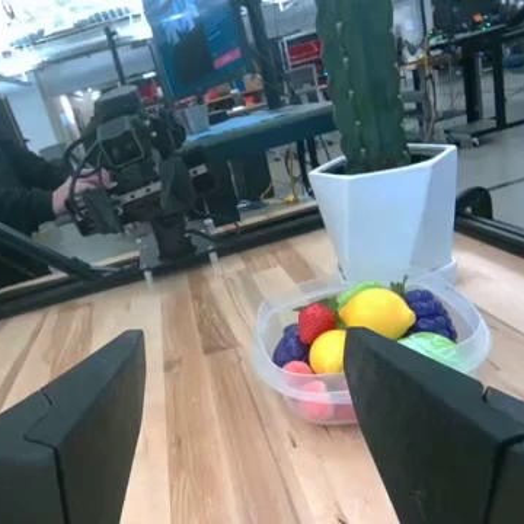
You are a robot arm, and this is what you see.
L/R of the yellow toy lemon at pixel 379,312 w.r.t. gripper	right
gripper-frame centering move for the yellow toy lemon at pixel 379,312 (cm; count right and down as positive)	12, 10
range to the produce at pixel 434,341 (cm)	33
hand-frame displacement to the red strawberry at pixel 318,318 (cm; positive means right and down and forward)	9, 12, 26
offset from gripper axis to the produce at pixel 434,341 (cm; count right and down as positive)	15, 11
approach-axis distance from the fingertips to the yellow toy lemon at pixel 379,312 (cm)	23
